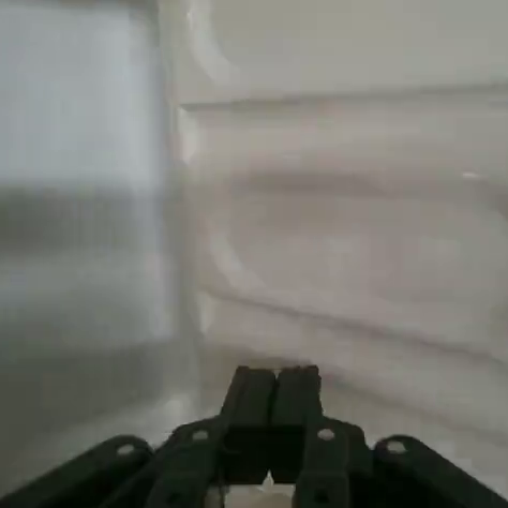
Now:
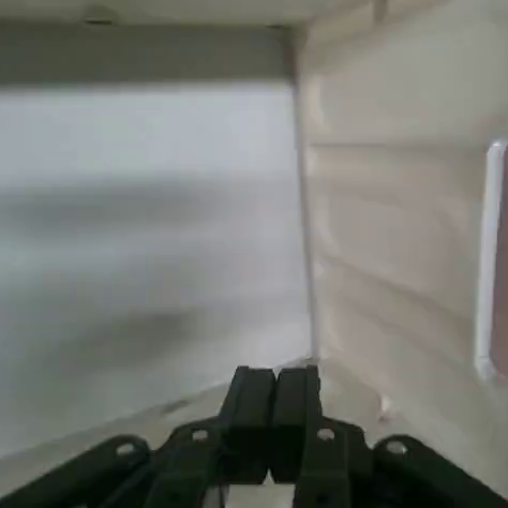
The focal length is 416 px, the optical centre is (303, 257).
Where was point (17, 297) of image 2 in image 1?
out of view
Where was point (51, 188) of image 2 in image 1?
out of view
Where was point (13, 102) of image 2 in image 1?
out of view
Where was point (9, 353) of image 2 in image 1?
out of view
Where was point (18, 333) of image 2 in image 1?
out of view
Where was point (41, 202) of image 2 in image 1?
out of view
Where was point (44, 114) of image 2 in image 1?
out of view
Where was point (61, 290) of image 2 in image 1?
out of view
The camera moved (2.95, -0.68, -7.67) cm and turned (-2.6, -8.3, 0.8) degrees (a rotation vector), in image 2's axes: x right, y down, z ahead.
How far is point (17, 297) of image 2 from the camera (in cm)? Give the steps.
Same point in image 1: out of view, so can't triangulate
Depth by eye ~ 23.0 cm
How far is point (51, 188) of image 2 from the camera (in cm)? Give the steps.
Same point in image 1: out of view, so can't triangulate
Depth by eye ~ 22.5 cm
